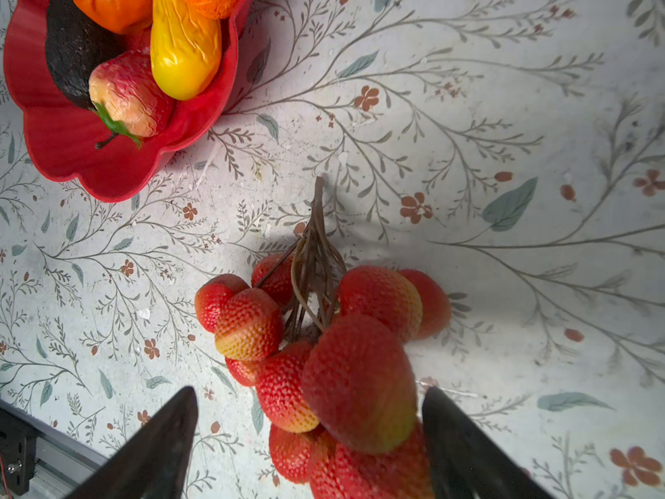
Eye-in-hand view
How far is the yellow fruit at (x=185, y=35) from where the picture was taken? Measure in cm. Just the number.
19.1
The fruit bowl at (x=63, y=130): still ahead of the fingertips after they advance 44 centimeters in the direction they face? Write 1 for yes and 0 for no.
0
Alignment to the yellow fruit at (x=185, y=35), two components please: lateral and vertical. Measure in cm. Just the number. Use signs: + is left and down.
[8.3, -12.0]
